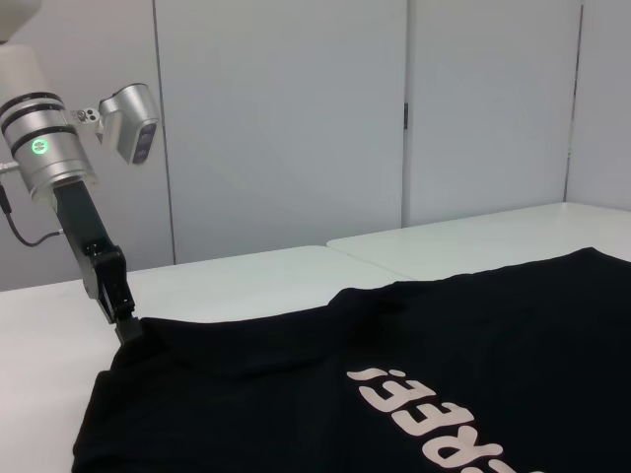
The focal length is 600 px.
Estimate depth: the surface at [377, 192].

Close to 1.034 metres.

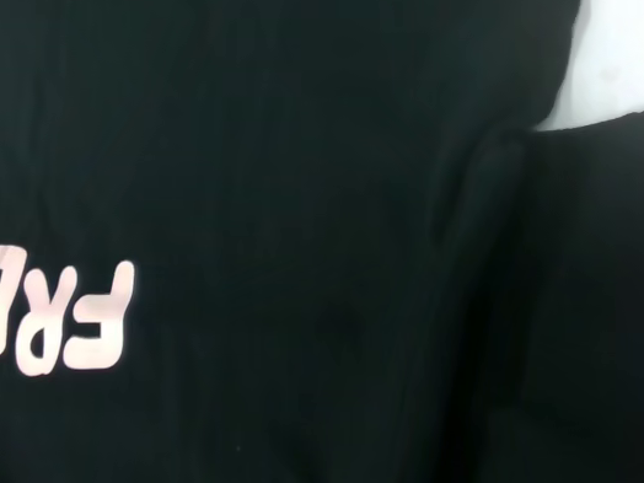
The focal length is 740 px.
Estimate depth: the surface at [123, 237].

Close to 0.325 metres.

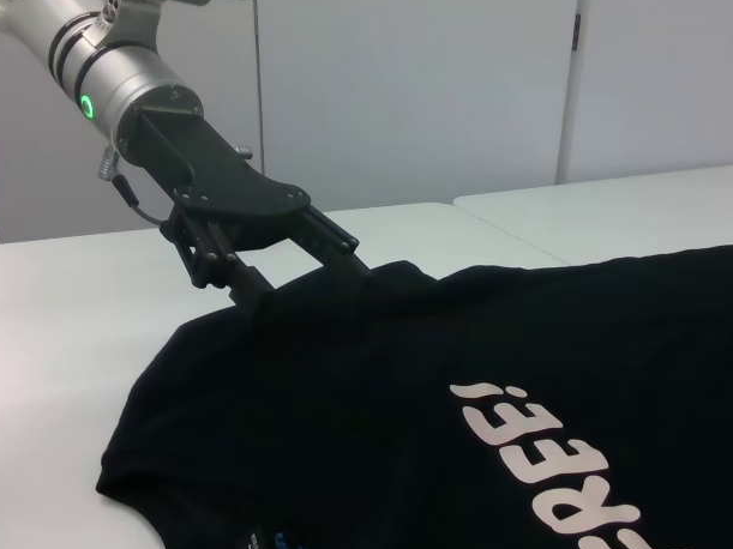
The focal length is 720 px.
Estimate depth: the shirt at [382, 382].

Close to 0.457 metres.

